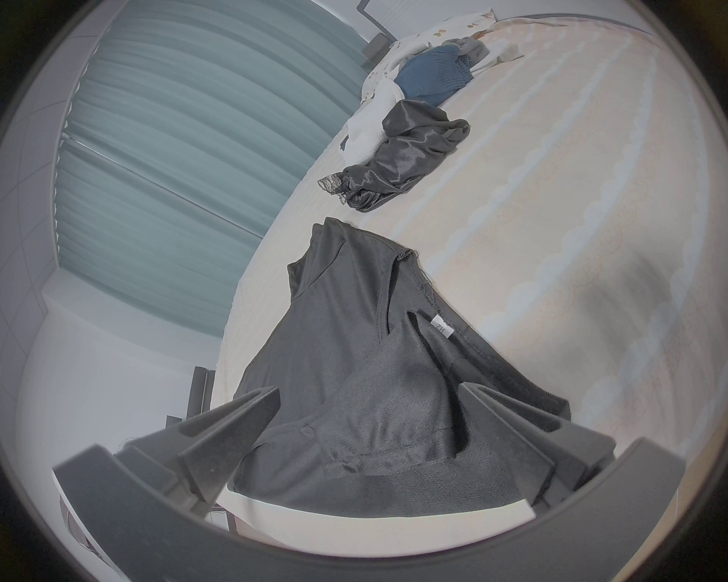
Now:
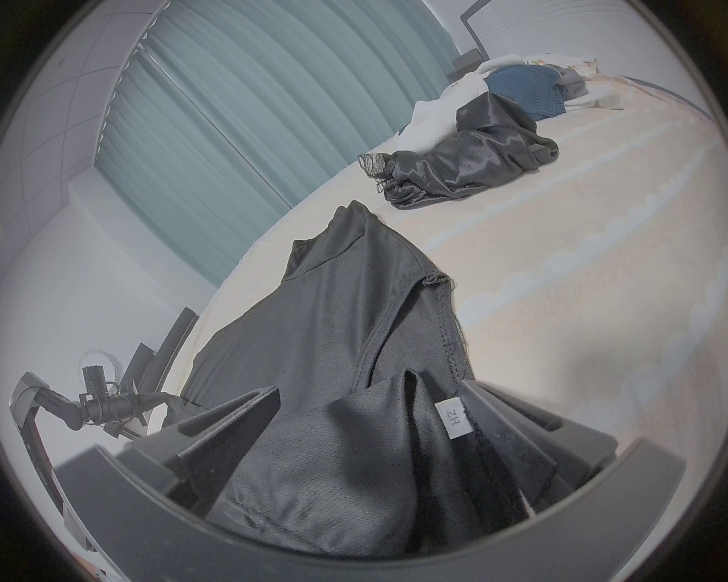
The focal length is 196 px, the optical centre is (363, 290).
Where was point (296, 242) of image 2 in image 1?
[289, 266]
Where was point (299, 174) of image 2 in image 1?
[258, 204]
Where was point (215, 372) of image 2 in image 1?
hidden
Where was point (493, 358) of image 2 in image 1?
[453, 286]
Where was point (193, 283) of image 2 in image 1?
[194, 342]
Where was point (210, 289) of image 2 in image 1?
[213, 340]
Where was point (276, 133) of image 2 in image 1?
[223, 174]
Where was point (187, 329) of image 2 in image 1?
[205, 385]
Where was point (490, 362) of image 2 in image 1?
[451, 289]
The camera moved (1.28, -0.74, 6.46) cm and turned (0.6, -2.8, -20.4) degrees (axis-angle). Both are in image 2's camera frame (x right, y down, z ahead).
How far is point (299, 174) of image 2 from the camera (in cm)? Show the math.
In image 1: (258, 204)
Lens distortion: too large to triangulate
Depth ≈ 135.1 cm
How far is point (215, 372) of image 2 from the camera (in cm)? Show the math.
In image 1: hidden, so can't triangulate
Depth ≈ 26.6 cm
